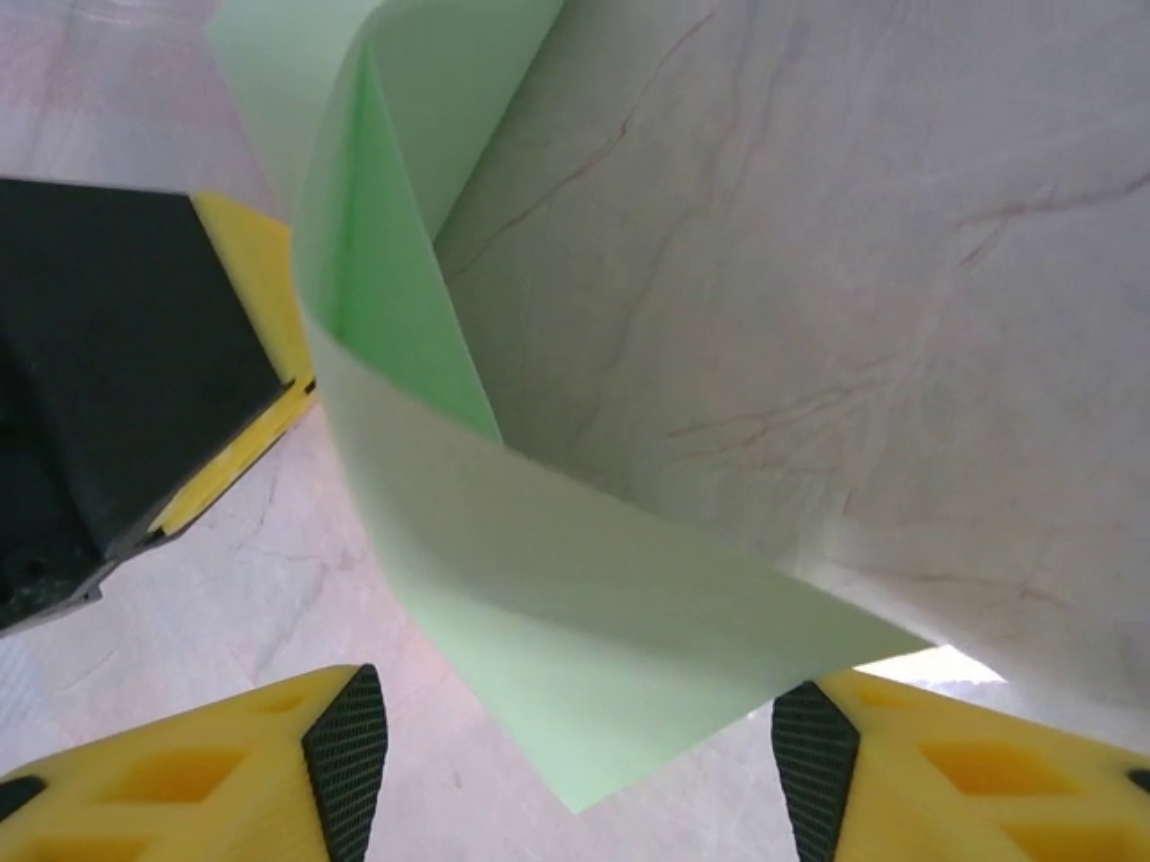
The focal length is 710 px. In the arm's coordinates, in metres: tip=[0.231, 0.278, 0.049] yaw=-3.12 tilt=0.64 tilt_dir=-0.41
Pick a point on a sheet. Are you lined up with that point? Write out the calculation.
Sheet: pixel (575, 629)
Going straight down, the gripper lands at: (594, 685)
Gap right in the picture ≈ -0.002 m
Gap up in the picture ≈ 0.009 m
Picture right, in the arm's axes = (cos(yaw), sin(yaw)) = (cos(-3.12), sin(-3.12)) = (-1.000, -0.022)
Picture up, in the arm's axes = (-sin(yaw), cos(yaw)) = (0.022, -1.000)
Move = gap right × picture right + gap up × picture up = -0.002 × (-1.000, -0.022) + 0.009 × (0.022, -1.000) = (0.002, -0.009) m
Goal = tip + move = (0.231, 0.278) + (0.002, -0.009) = (0.233, 0.269) m
Distance to move = √(0.002² + (-0.009)²) = 0.009 m
Lined up (within 0.02 m)? 0.009 < 0.02, so yes
